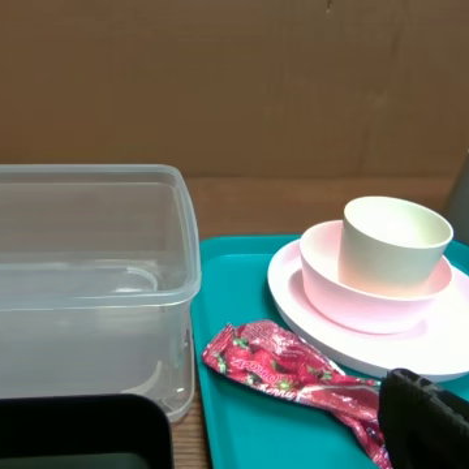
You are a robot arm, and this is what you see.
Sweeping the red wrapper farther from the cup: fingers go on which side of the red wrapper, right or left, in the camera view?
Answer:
right
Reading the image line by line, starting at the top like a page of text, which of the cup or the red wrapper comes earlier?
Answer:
the cup
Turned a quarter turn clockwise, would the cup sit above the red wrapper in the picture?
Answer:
no
